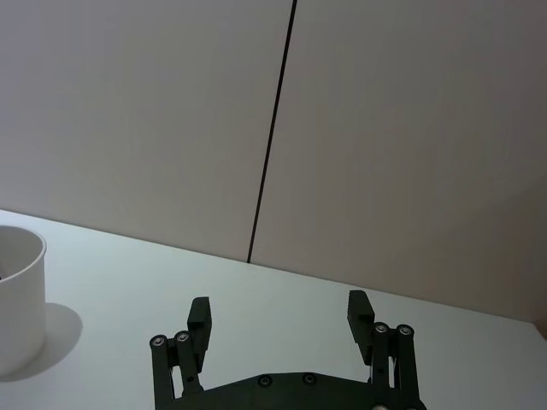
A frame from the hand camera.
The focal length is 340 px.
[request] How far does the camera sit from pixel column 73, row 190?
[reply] The estimated depth of pixel column 73, row 190 from the camera is 48.2 centimeters.
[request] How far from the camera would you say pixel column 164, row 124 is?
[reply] The camera is separated from pixel column 164, row 124 by 42.1 centimeters.
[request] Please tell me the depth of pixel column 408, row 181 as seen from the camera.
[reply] In this image, the depth of pixel column 408, row 181 is roughly 41.2 centimeters.
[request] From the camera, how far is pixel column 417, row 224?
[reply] Pixel column 417, row 224 lies at roughly 43.8 centimeters from the camera.
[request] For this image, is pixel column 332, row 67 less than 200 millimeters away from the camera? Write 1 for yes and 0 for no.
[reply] 0
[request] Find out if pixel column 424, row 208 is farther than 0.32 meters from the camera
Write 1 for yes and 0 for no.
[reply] 1
